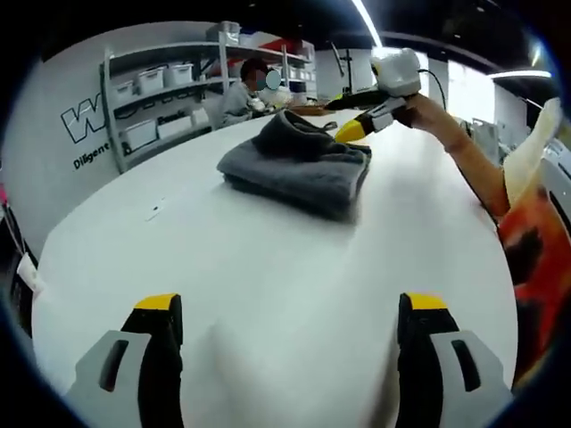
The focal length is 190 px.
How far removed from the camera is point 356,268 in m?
0.176

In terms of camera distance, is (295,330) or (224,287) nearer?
(295,330)

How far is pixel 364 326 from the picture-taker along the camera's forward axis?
4.93 inches

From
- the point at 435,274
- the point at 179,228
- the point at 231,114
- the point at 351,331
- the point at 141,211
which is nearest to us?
the point at 351,331

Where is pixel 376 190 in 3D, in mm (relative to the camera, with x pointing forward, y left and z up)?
(296, -149, 40)

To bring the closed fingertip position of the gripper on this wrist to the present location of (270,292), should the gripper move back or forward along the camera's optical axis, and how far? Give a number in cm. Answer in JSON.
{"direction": "forward", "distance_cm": 3.8}

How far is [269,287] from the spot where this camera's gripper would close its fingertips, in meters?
0.049

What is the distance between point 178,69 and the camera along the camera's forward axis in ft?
4.407

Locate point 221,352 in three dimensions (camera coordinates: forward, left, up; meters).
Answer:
(0.114, 0.054, -0.110)

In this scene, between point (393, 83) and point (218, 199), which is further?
point (218, 199)

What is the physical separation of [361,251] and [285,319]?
0.360 ft

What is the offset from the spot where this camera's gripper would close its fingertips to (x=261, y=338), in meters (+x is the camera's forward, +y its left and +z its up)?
(0.001, 0.019, -0.048)

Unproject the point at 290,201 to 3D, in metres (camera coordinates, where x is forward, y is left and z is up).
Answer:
(0.287, -0.002, 0.020)

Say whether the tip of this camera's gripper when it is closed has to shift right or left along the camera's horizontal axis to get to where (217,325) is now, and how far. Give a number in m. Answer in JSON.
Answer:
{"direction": "left", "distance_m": 0.059}

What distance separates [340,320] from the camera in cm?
13.4

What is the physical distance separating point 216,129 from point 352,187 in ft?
5.642

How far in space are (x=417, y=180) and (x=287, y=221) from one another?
0.947 feet

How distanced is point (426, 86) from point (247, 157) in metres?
6.072

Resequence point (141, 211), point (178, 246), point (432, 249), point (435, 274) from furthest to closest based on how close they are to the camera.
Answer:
point (141, 211) → point (178, 246) → point (432, 249) → point (435, 274)

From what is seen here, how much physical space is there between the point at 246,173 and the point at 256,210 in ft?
0.224

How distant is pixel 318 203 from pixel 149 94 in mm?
2048

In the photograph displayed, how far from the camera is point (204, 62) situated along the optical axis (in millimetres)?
2045

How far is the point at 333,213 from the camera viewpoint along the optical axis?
253 millimetres

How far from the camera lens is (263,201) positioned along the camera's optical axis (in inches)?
11.43

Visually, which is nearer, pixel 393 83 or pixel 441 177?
pixel 393 83

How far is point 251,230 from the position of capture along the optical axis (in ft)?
0.776

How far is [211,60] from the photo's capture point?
209.8cm
